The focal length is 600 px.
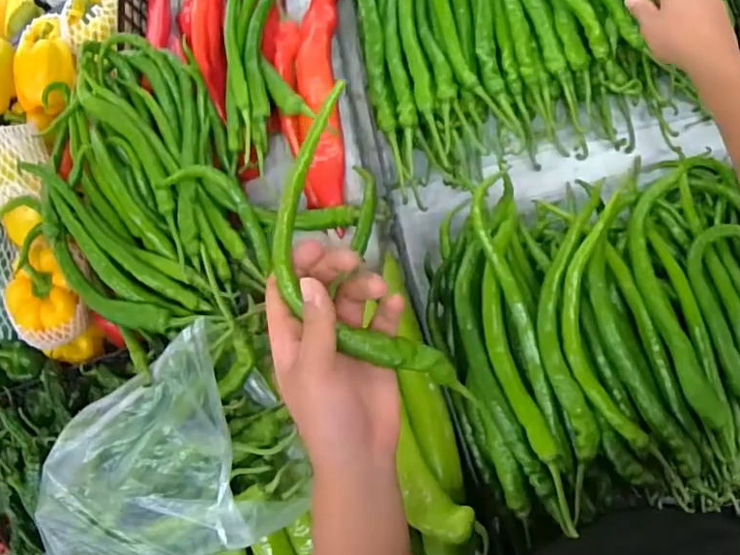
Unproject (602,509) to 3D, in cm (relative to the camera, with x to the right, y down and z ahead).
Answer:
(17.6, 19.8, 44.2)

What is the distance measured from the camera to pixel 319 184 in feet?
1.98

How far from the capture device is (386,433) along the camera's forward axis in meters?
0.37

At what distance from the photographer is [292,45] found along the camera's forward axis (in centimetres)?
59.1

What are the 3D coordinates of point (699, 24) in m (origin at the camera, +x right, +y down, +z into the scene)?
(0.248, -0.197, 0.380)

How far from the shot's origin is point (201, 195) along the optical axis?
58.2cm

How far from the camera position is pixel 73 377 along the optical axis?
25.54 inches

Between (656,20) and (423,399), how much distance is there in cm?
38.3

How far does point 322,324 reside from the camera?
1.160 ft

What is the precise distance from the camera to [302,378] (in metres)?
0.35

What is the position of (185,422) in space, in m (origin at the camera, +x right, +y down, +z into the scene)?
(-0.154, 0.115, 0.455)

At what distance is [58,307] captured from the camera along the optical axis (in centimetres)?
57.0

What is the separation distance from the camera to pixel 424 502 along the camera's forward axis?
45.3 cm
